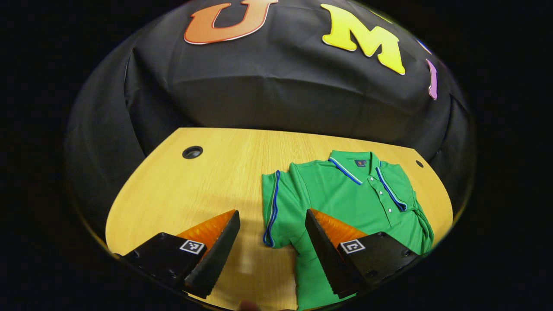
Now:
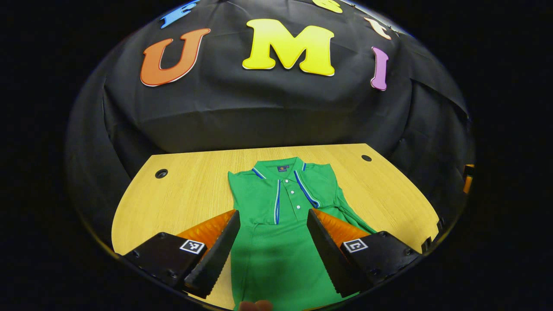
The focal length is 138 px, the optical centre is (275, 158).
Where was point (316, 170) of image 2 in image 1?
[391, 169]
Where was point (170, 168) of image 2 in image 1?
[207, 146]
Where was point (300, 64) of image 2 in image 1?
[378, 55]
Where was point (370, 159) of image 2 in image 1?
[422, 165]
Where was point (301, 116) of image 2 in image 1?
[374, 108]
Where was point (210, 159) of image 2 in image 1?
[267, 140]
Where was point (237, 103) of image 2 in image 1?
[313, 77]
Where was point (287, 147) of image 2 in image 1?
[354, 140]
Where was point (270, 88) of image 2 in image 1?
[350, 70]
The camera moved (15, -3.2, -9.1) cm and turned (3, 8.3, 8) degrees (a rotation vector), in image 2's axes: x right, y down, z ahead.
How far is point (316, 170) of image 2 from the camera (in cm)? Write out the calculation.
Same point in image 1: (391, 169)
Lens distortion: too large to triangulate
Depth by eye: about 41.7 cm
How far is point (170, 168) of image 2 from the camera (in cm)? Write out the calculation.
Same point in image 1: (207, 146)
Lens distortion: too large to triangulate
Depth by eye: about 37.7 cm
